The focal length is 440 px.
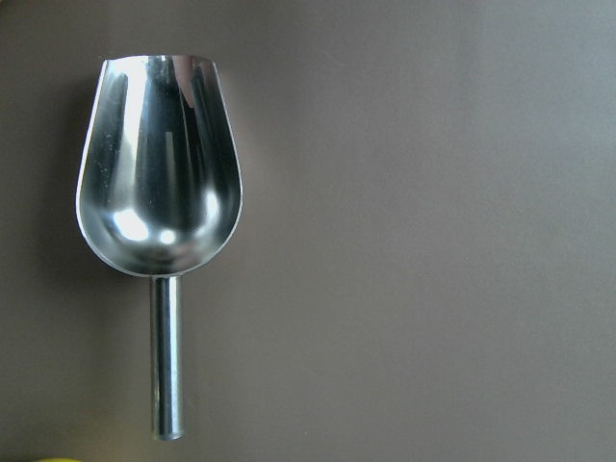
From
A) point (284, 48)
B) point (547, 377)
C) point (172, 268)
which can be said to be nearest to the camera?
point (172, 268)

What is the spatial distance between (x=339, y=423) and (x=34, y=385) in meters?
0.21

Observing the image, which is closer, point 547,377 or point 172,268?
point 172,268

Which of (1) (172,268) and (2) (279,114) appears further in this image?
(2) (279,114)

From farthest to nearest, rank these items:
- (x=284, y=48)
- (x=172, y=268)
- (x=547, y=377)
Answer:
1. (x=547, y=377)
2. (x=284, y=48)
3. (x=172, y=268)

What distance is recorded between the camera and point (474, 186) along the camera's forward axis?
31.8cm

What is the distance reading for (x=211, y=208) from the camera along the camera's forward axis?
0.937 ft

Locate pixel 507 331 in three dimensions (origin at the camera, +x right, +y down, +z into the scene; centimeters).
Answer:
(14.6, 7.5, 32.6)

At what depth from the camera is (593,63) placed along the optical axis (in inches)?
12.53

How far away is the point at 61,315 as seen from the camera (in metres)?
0.30

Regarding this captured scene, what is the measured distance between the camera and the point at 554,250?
1.066 ft

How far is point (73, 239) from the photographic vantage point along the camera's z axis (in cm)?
30.2

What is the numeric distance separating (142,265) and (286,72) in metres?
0.16

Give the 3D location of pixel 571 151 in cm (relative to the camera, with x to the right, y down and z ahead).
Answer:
(18.9, -5.6, 32.1)

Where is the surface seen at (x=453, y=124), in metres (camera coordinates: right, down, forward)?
(0.102, -0.074, 0.314)

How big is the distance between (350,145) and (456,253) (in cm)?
10.8

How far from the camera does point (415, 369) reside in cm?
32.3

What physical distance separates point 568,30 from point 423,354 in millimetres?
254

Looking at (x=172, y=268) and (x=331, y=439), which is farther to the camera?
(x=331, y=439)

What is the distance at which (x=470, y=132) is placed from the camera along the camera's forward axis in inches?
12.42

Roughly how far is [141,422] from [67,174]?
178 mm

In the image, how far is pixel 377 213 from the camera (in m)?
0.32

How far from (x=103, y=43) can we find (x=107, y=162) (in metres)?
0.09
